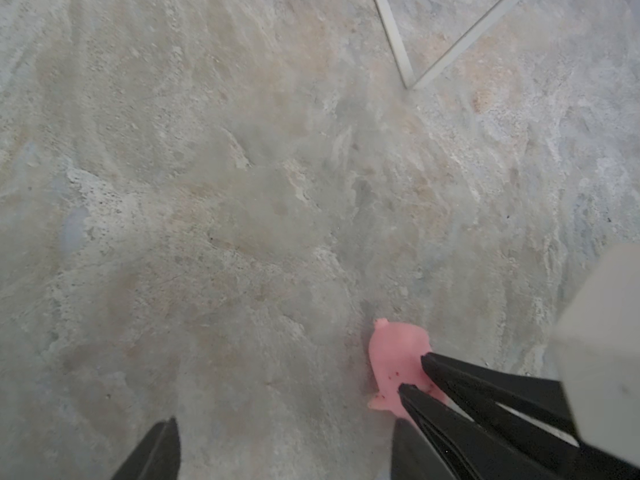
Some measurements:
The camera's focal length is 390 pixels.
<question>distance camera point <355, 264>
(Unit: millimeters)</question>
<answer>222 mm</answer>
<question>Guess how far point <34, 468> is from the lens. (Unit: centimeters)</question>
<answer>13.3 cm</answer>
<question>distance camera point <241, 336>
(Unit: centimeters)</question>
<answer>18.1 cm</answer>
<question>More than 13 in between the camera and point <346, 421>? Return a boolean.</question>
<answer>false</answer>
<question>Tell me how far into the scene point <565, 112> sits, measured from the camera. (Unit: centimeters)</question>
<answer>38.4 cm</answer>
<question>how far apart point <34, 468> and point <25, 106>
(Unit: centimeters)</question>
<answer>14.1 cm</answer>
